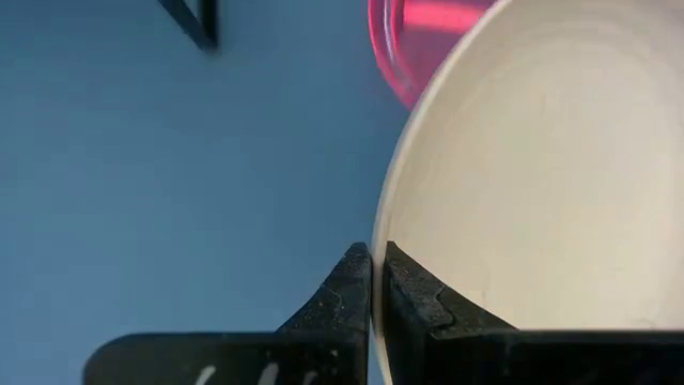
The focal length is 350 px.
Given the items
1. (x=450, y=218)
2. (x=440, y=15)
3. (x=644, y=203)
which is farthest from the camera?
(x=440, y=15)

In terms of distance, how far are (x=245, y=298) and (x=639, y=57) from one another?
0.25 meters

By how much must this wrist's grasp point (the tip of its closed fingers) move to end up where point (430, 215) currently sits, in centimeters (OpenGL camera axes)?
(1.8, 1.3, -0.5)

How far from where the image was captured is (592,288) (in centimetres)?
14.0

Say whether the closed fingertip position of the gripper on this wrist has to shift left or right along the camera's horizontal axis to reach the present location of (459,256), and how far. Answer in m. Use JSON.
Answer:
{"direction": "right", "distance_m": 0.030}

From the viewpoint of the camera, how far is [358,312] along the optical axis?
0.06 m

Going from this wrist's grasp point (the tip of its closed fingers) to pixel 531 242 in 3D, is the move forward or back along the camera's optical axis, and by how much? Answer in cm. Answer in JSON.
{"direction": "forward", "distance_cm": 2.2}

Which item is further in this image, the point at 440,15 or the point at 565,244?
the point at 440,15

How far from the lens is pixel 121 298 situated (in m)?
0.23

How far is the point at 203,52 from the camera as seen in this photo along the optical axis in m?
0.22

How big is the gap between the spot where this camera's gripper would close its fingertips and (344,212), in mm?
134

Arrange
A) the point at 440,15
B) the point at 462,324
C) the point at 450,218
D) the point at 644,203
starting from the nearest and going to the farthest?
the point at 462,324, the point at 450,218, the point at 644,203, the point at 440,15

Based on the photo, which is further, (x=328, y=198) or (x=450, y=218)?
(x=328, y=198)

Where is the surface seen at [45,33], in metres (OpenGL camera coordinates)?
(-0.182, 0.099, -0.208)

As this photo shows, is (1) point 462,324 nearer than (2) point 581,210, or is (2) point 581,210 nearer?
(1) point 462,324

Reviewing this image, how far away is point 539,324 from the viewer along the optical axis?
13.5cm

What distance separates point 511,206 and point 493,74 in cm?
4.7

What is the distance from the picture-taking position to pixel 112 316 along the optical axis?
9.25 inches

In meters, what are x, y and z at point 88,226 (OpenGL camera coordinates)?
(-0.169, -0.020, -0.225)

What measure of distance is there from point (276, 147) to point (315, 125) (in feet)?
0.10

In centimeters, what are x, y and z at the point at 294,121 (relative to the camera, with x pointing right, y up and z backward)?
(-3.4, 5.0, -23.1)

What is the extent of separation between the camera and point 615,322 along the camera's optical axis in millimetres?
143

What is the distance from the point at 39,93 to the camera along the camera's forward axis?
0.697 feet

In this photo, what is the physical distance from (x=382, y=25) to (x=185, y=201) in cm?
17.4

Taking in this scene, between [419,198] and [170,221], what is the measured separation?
18.5 cm

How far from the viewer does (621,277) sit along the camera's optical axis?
0.14 metres

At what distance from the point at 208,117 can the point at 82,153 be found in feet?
0.27
